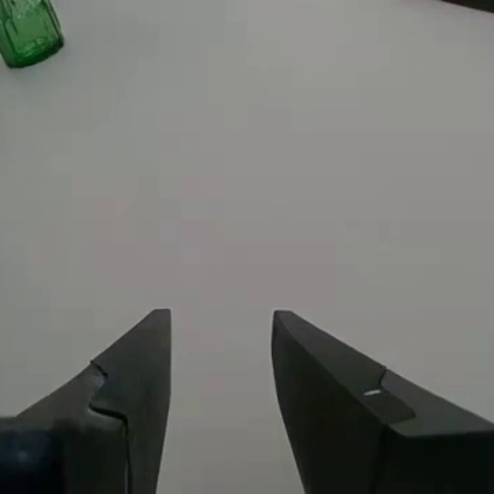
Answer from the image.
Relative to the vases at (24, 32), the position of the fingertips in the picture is lower.
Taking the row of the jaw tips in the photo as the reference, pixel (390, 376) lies below it.
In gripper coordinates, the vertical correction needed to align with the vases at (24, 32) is 4 inches up.
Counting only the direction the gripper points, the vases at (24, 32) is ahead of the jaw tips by 14 inches.
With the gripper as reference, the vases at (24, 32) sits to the left.
